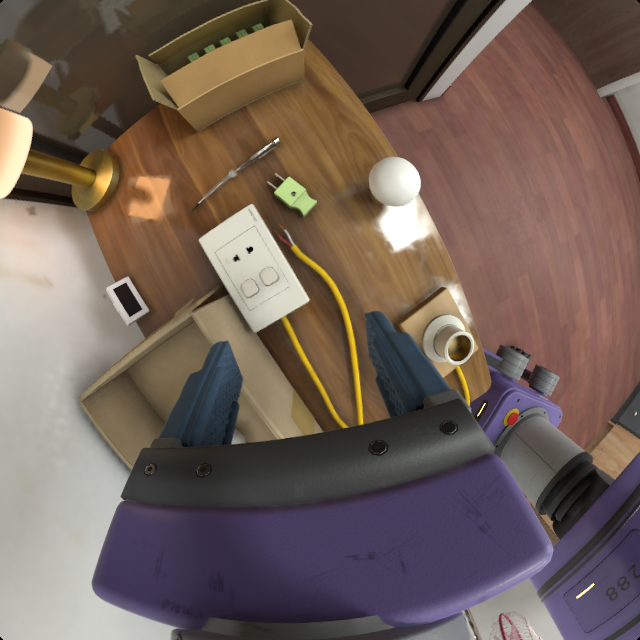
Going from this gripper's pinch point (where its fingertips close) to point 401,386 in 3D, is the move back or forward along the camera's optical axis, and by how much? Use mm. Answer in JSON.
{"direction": "back", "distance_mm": 63}

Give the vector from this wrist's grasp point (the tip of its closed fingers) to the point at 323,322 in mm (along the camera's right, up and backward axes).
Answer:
(15, 13, -165)

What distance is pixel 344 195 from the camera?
0.939 feet

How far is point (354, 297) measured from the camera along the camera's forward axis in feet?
1.025

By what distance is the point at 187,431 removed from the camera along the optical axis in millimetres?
84

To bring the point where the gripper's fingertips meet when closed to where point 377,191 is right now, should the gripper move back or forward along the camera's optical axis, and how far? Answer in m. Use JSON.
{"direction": "forward", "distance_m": 0.072}

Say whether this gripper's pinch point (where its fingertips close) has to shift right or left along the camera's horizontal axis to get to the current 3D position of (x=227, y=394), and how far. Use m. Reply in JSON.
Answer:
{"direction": "left", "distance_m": 0.034}

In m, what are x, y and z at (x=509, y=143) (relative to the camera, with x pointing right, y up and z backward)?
(0.729, 0.679, -0.706)

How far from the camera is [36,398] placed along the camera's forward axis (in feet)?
0.546

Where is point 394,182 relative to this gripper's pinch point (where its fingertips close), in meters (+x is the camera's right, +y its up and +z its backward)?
(0.076, 0.136, -0.057)

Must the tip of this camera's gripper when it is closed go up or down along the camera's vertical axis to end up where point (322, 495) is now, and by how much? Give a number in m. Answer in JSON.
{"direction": "down", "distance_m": 0.020}

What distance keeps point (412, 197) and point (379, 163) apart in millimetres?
44

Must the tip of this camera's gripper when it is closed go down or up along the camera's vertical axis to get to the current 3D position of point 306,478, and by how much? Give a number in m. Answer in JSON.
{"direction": "down", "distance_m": 0.018}

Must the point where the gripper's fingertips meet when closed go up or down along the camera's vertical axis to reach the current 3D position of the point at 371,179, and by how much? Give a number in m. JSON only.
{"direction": "up", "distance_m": 0.145}

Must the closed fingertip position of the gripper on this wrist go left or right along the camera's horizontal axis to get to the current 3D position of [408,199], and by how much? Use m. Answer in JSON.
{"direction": "right", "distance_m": 0.092}

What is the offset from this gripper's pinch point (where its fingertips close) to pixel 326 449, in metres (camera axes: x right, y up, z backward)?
(0.013, -0.014, 0.094)

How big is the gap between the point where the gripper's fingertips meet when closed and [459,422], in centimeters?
10.6

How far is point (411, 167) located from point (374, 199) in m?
0.072

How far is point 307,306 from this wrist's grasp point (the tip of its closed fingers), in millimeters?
164
